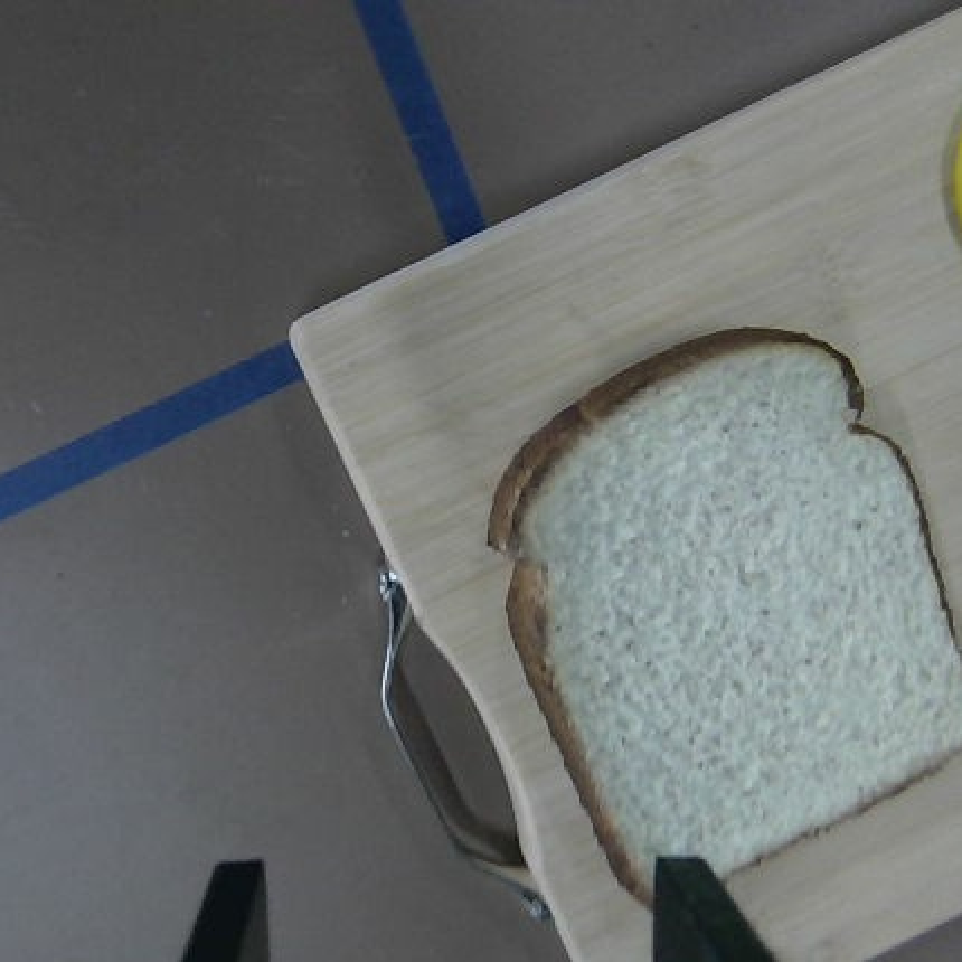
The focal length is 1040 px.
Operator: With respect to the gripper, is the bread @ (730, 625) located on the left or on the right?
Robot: Right.
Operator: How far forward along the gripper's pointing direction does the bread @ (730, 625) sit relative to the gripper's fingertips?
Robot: 0.106 m.
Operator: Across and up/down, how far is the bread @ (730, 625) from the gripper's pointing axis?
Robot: Right: 0.076 m; up: 0.024 m.
